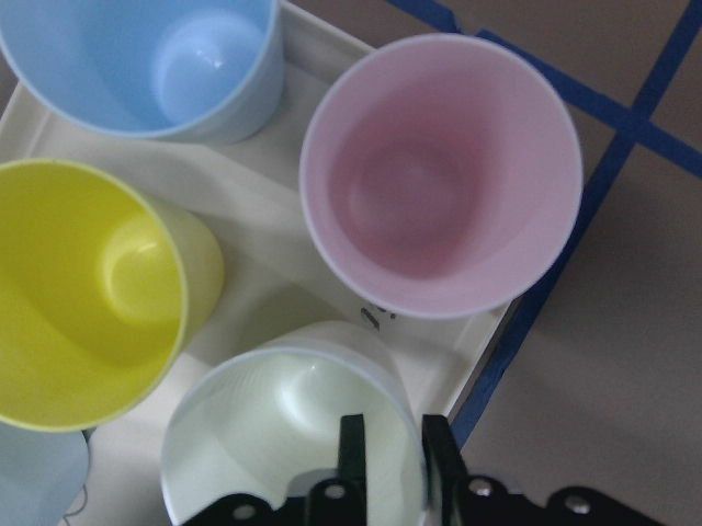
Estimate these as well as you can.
Q: the depth at the surface at (602,145)?
Options: 15 centimetres | 22 centimetres
A: 22 centimetres
Q: which is deeper the surface at (359,78) or the surface at (430,23)
Options: the surface at (359,78) | the surface at (430,23)
A: the surface at (430,23)
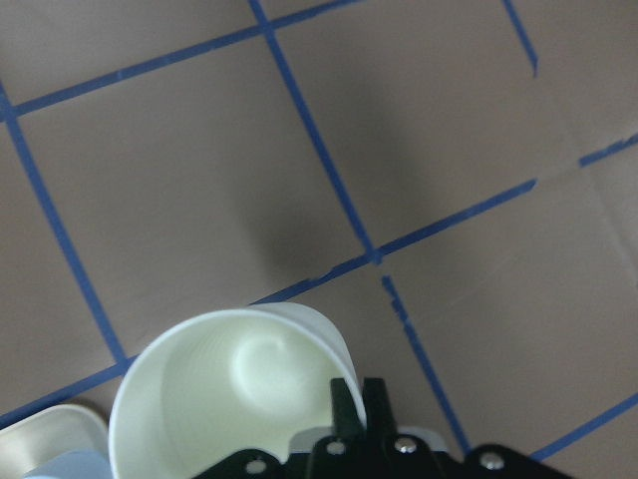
Q: the depth at the surface at (266,23)?
Options: 18 centimetres | 68 centimetres | 43 centimetres | 28 centimetres
A: 43 centimetres
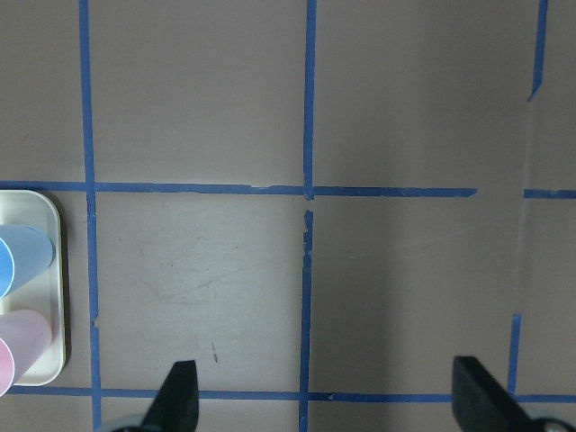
Q: the depth at the surface at (216,312)?
Options: 75 centimetres | 118 centimetres | 48 centimetres
A: 48 centimetres
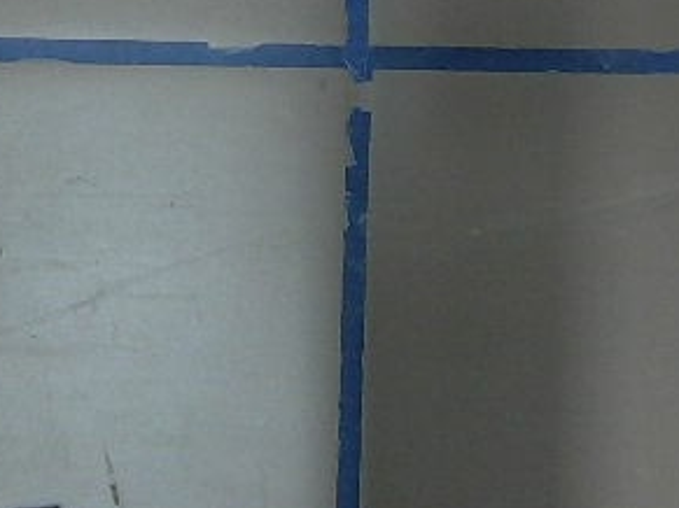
Q: the depth at the surface at (549,61)?
Options: 45 centimetres | 89 centimetres
A: 45 centimetres
